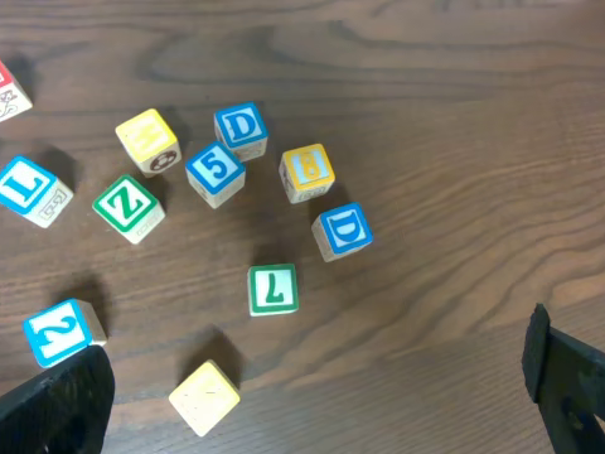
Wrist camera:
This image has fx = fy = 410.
The horizontal and vertical correction to target the yellow cube turned cornerwise at (x=203, y=397) is 0.06 m to the left and 0.12 m down.
Measured along the approach axis, the fingertips are short of the yellow cube turned cornerwise at (x=203, y=397) by 0.10 m.
